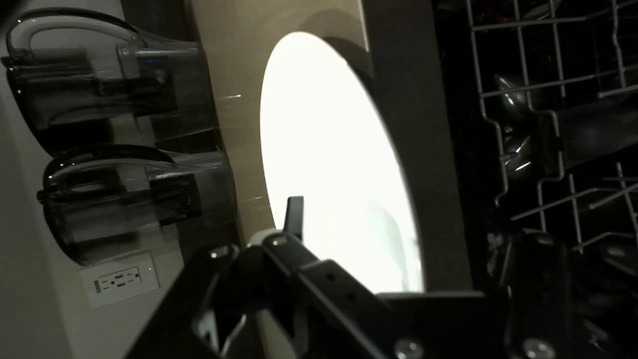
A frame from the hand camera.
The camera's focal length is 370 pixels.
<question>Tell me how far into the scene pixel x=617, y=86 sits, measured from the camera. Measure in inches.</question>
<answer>14</answer>
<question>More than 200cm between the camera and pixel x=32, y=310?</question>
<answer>no</answer>
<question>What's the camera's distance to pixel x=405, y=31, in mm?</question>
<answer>171</answer>
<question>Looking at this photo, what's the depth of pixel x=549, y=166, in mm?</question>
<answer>326</answer>
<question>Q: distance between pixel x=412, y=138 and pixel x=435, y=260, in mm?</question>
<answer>63</answer>
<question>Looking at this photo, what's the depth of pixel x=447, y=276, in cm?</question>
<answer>19</answer>
